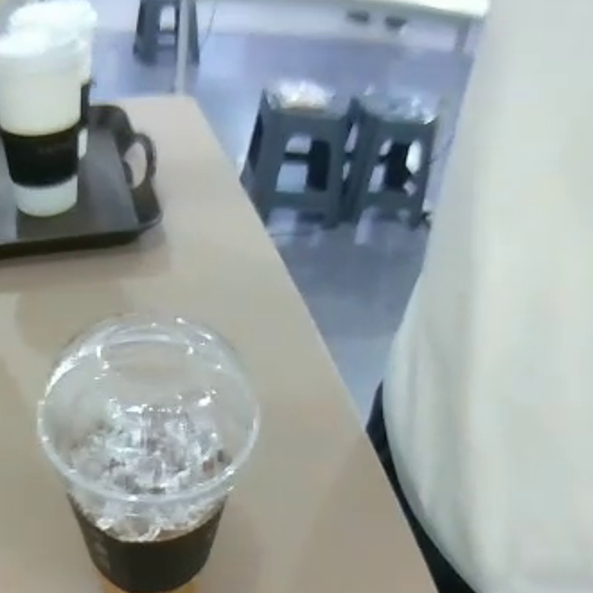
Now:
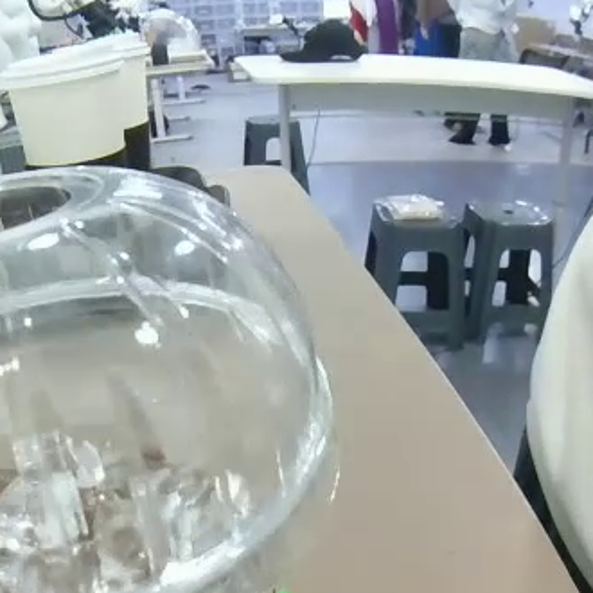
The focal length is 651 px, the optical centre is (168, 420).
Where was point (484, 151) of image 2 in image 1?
[378, 31]
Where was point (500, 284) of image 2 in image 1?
[378, 170]
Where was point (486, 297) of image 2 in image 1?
[363, 182]
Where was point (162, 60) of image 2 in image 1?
out of view
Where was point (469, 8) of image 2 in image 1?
out of view
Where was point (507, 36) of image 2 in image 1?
out of view
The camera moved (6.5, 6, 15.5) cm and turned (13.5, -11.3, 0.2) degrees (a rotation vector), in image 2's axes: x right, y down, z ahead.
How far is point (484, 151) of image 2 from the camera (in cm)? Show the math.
Match in image 1: (378, 31)
Lens distortion: too large to triangulate
Estimated depth ≈ 399.1 cm
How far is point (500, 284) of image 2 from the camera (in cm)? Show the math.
Match in image 1: (378, 170)
Lens distortion: too large to triangulate
Estimated depth ≈ 213.6 cm
